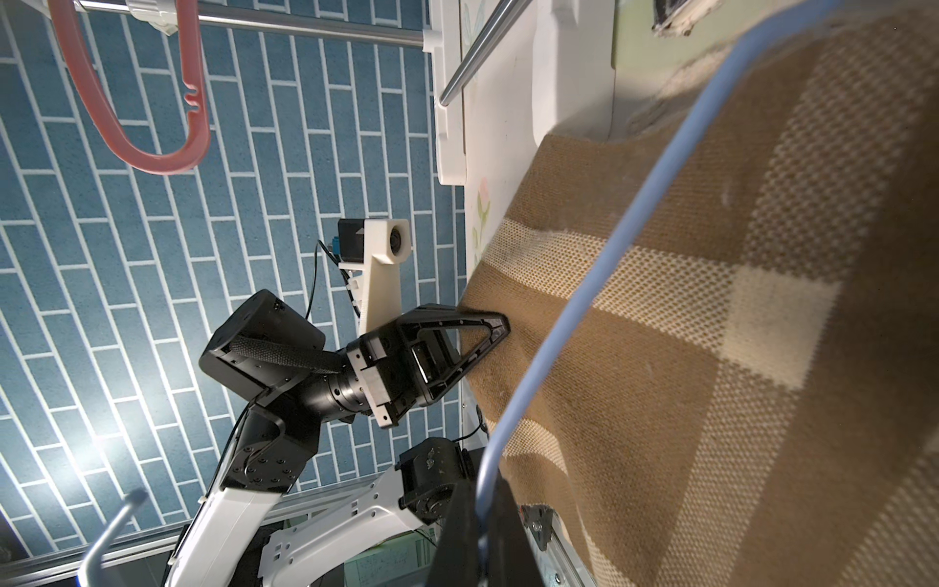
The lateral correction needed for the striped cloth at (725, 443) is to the right.
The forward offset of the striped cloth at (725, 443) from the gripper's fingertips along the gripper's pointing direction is 0.014 m.
